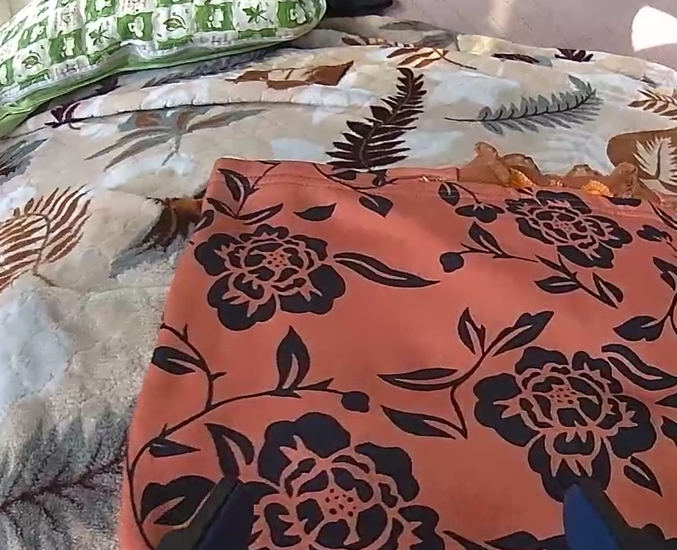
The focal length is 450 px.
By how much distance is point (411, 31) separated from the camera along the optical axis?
55.7 cm

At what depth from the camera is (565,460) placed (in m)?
0.14

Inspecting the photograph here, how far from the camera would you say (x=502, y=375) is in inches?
6.73

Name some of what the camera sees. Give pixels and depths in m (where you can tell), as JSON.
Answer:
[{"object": "thick fleece blanket", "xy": [4, 372]}, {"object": "green checked pillow", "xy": [150, 20], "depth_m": 0.440}, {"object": "orange cloth", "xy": [503, 365], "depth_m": 0.175}]

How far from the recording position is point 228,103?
1.453ft

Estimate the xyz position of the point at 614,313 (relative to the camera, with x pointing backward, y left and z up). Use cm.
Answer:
(-18.7, -13.2, -1.4)

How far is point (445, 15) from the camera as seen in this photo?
55.4 cm

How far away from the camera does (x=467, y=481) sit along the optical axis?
0.14 metres

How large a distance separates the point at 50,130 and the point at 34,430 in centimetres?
45.5

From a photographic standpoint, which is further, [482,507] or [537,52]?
[537,52]

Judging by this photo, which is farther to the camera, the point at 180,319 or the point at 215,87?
the point at 215,87

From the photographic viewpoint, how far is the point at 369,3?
540 mm

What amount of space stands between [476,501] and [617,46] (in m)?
0.69

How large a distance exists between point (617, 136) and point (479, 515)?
43.1cm

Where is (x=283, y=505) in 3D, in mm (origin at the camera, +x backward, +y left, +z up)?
(-138, 21, -77)

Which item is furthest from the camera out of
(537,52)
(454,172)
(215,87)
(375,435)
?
(537,52)

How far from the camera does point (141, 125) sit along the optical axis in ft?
1.41

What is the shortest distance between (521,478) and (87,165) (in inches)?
17.49
